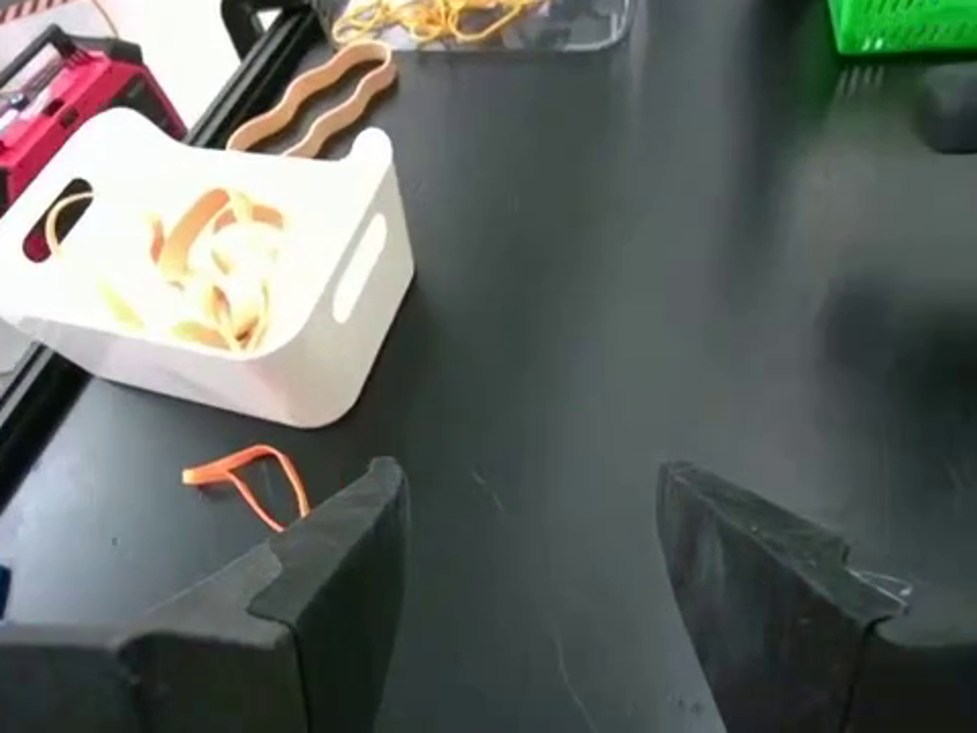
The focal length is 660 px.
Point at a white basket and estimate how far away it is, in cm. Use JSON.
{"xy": [292, 383], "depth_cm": 29.2}
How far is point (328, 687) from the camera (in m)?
0.07
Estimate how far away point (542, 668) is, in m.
0.26
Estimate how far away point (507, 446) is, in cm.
31.3
